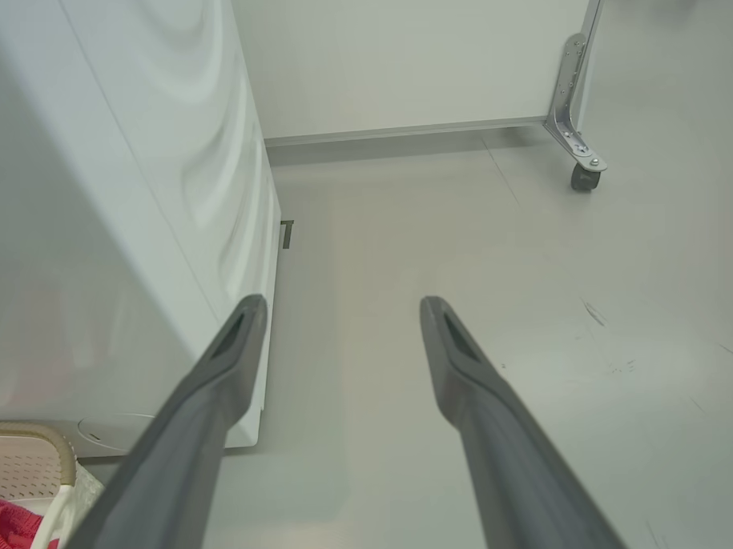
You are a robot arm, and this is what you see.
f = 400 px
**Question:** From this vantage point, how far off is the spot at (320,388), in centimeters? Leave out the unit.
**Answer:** 48.5

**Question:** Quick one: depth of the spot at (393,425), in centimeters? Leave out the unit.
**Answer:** 45.3

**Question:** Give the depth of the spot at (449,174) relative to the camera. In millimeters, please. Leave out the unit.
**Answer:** 810

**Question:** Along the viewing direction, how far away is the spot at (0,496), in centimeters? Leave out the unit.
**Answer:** 36.3

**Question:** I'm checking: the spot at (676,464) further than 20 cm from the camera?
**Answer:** yes

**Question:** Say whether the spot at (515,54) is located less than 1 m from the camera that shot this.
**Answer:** yes

